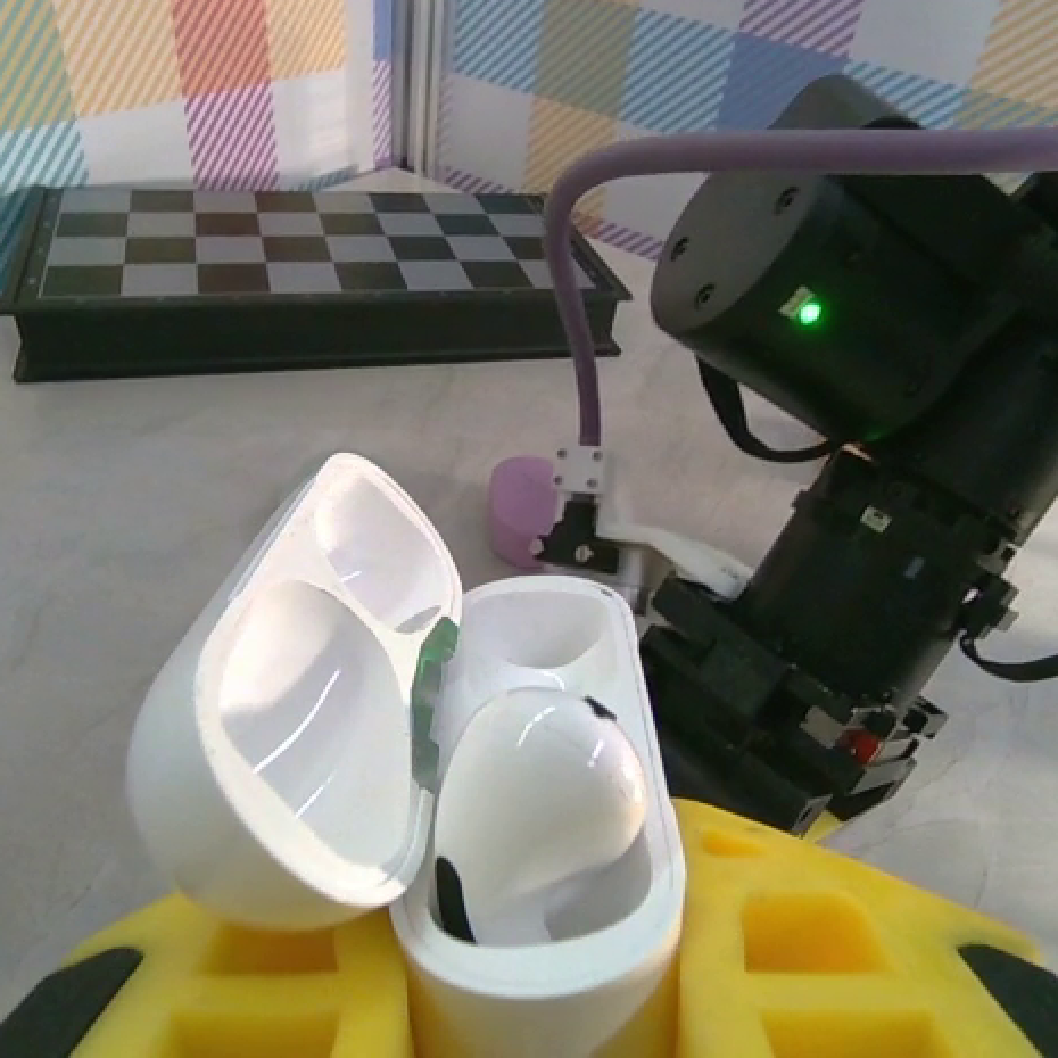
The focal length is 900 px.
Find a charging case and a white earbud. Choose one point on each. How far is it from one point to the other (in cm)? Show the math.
Charging case: at (308, 711), depth ~ 6.4 cm
White earbud: at (544, 790), depth ~ 5.9 cm
Offset in the image plane ~ 1.7 cm
Depth offset = 6.4 - 5.9 = 0.5 cm
Straight-line distance = sqrt(offset in the image plane**2 + depth offset**2) = sqrt(1.7**2 + 0.5**2) = 1.8 cm
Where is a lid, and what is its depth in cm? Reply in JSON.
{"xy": [283, 756], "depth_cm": 5.9}
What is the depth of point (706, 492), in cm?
48.1
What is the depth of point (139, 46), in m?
0.606
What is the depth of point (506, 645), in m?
0.099
